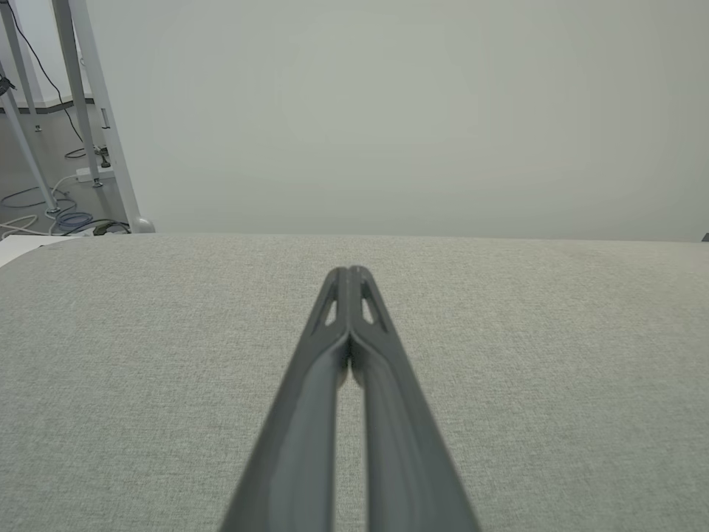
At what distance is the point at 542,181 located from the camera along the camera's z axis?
658 mm

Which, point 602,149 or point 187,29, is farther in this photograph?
point 602,149

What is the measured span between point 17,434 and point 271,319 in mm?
186

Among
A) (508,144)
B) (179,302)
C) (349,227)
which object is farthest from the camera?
(349,227)

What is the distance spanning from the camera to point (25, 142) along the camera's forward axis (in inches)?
42.46

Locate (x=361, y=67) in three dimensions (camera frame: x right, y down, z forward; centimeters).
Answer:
(1.1, -30.9, 55.0)

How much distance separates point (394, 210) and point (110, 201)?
118.9 centimetres

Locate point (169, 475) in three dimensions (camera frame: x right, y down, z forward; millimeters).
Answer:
(-108, 123, 206)

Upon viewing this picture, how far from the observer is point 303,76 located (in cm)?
55.7

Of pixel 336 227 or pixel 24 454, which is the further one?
pixel 336 227

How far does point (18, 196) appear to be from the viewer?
1316mm

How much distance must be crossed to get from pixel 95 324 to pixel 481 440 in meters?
0.32

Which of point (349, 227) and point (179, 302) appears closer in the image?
point (179, 302)

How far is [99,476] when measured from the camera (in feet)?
0.66

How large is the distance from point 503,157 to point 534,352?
434mm

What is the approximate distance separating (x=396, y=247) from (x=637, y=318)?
24.7cm

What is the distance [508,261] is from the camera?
43.0cm

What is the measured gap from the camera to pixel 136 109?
58.4 centimetres

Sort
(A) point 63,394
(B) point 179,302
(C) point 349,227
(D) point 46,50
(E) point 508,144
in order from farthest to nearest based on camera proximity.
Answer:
1. (D) point 46,50
2. (C) point 349,227
3. (E) point 508,144
4. (B) point 179,302
5. (A) point 63,394

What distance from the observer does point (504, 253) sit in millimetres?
449

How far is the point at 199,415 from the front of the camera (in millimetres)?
236

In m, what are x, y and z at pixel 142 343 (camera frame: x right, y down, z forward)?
(-0.171, 0.063, 0.283)

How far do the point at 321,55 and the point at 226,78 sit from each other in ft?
0.52
